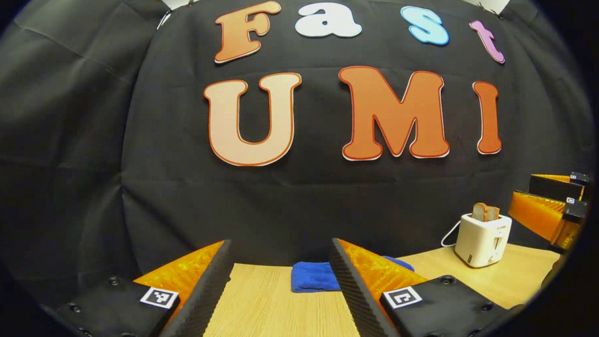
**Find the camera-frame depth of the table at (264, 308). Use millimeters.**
388

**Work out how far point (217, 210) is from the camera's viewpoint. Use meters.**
0.612

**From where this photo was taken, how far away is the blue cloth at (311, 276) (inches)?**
20.1

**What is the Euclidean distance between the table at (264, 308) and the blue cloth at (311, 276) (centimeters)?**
17.0

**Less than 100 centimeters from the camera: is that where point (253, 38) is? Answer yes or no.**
yes

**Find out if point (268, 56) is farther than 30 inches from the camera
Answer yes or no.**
no

